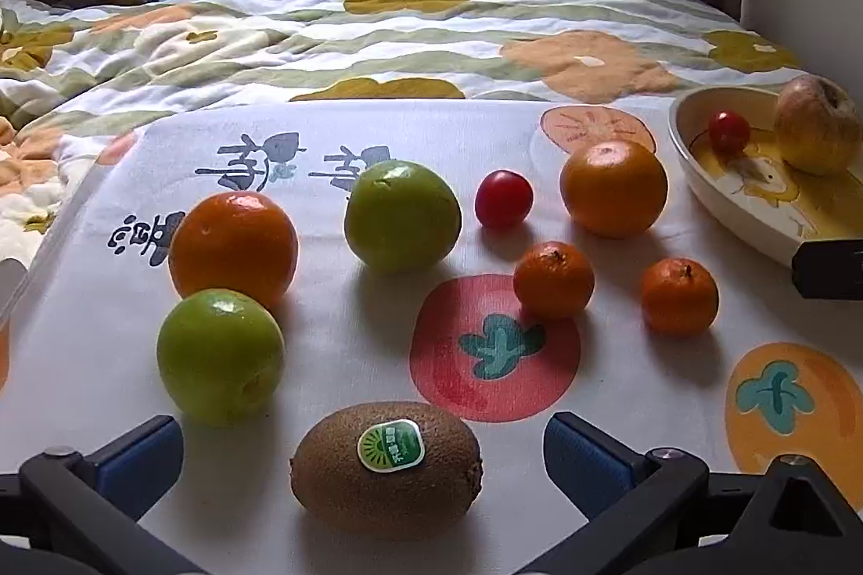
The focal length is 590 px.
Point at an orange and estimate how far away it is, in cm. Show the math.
Pixel: (235, 242)
Edge pixels: (172, 240), (297, 252)
Span in the image = √((297 − 172)² + (252 − 240)²) = 126 px
Physical span ≈ 5.7 cm
Distance from the camera = focal length × physical span / span in the image = 590 × 5.7 / 126 = 26.7 cm
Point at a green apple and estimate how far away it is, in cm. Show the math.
Pixel: (217, 348)
Edge pixels: (220, 289), (220, 423)
Span in the image = 423 − 289 = 134 px
Physical span ≈ 5.2 cm
Distance from the camera = focal length × physical span / span in the image = 590 × 5.2 / 134 = 22.9 cm
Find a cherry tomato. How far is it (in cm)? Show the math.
Pixel: (505, 196)
Edge pixels: (477, 192), (529, 209)
Span in the image = √((529 − 477)² + (209 − 192)²) = 55 px
Physical span ≈ 2.9 cm
Distance from the camera = focal length × physical span / span in the image = 590 × 2.9 / 55 = 31.1 cm
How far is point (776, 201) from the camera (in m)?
0.30
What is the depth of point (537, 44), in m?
0.91
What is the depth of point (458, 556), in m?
0.19
